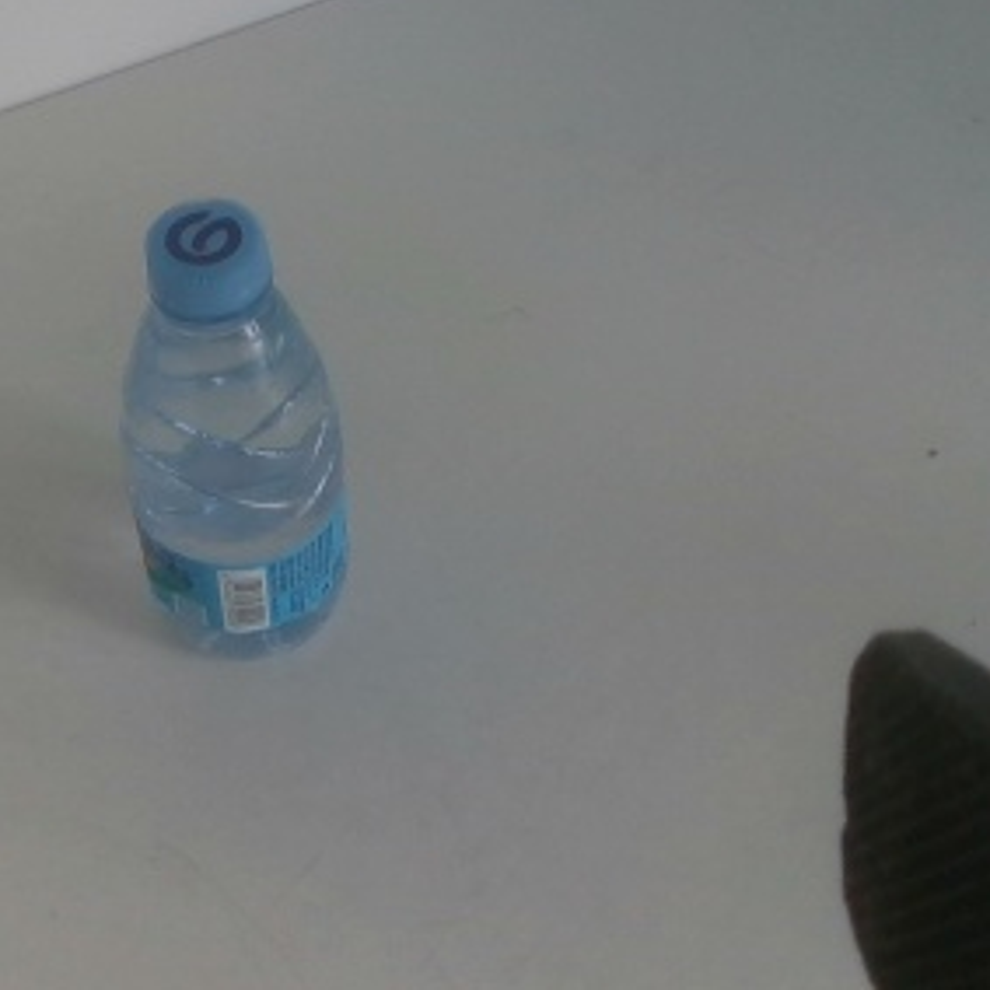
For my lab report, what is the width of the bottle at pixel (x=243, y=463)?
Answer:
6.1 cm
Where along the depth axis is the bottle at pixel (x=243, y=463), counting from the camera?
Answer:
43.1 cm
